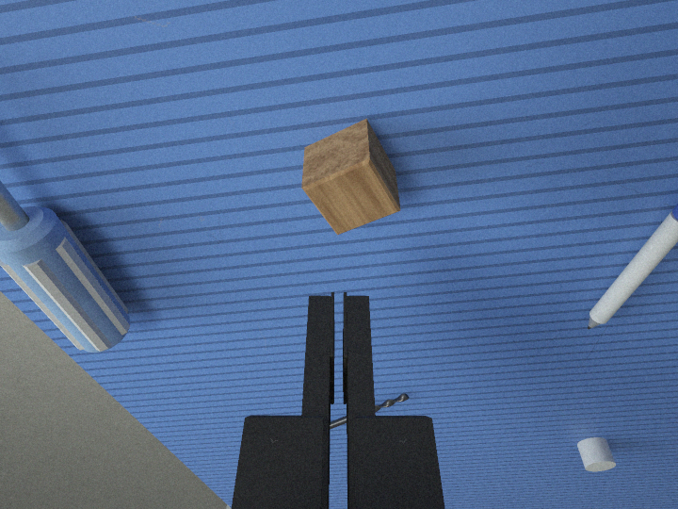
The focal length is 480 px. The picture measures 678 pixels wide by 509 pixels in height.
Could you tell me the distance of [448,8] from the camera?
0.135m

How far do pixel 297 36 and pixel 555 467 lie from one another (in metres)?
0.407

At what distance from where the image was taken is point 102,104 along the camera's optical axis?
157mm

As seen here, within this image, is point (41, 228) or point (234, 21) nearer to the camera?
point (234, 21)

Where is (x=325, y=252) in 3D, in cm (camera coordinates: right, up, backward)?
(-0.6, 0.1, -20.9)

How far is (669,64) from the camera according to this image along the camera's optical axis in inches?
5.82

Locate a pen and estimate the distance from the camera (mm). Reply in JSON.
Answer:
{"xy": [637, 270], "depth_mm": 207}

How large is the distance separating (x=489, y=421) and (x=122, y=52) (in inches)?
12.29

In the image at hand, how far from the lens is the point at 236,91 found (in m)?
0.154

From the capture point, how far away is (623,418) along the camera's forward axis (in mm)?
334

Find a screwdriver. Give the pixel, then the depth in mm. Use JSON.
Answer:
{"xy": [59, 275], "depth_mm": 186}

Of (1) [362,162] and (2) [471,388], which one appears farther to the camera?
(2) [471,388]

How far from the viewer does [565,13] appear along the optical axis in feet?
0.448

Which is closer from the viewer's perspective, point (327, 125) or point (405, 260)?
point (327, 125)

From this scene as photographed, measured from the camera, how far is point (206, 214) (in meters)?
0.192

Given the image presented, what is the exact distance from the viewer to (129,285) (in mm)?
225

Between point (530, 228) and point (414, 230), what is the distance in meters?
0.048

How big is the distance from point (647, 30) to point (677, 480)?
445 mm

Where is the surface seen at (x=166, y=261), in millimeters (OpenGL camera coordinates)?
(-76, -3, -213)

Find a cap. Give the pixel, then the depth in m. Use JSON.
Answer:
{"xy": [596, 454], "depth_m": 0.349}

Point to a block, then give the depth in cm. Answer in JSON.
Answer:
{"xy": [350, 178], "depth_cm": 14.9}
